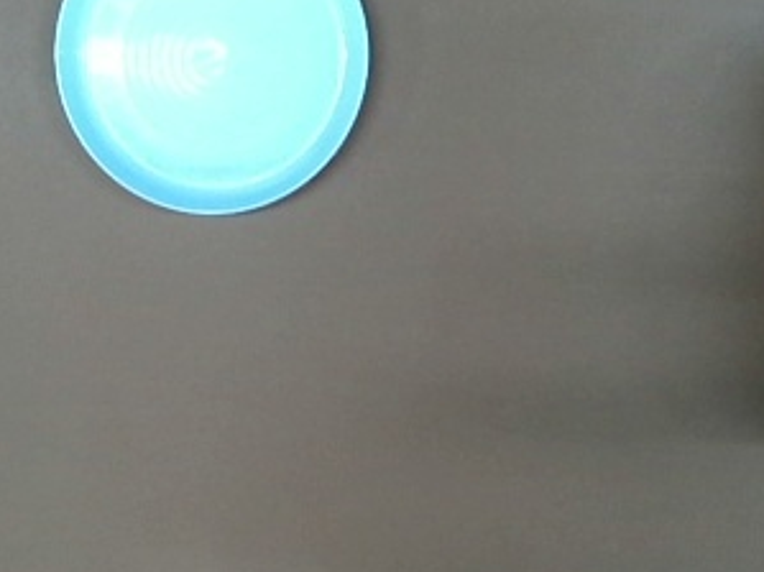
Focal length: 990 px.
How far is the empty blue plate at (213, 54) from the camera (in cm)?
58.1
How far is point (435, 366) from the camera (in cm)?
61.9
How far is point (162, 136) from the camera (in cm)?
59.9
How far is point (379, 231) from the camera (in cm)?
60.8
